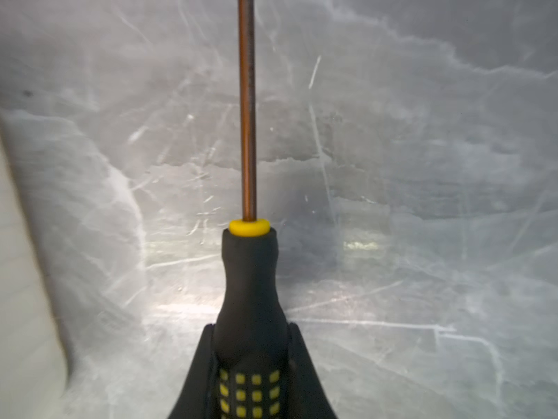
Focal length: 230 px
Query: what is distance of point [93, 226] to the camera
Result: Approximately 118 millimeters.
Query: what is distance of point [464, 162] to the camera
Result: Approximately 103 millimeters.
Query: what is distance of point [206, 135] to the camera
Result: Approximately 105 millimeters.
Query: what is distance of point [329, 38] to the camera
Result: Approximately 95 millimeters.
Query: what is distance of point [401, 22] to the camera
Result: Approximately 92 millimeters.
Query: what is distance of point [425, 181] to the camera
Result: Approximately 105 millimeters.
